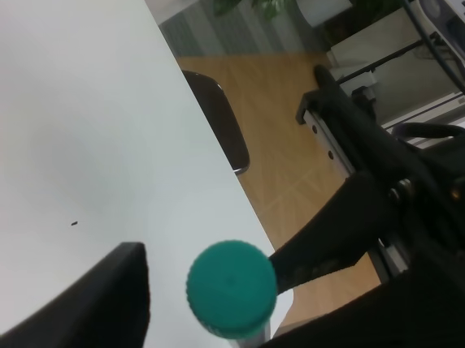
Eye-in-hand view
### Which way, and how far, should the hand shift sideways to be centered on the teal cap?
left by 0.4 inches

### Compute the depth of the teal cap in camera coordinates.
4.6 inches

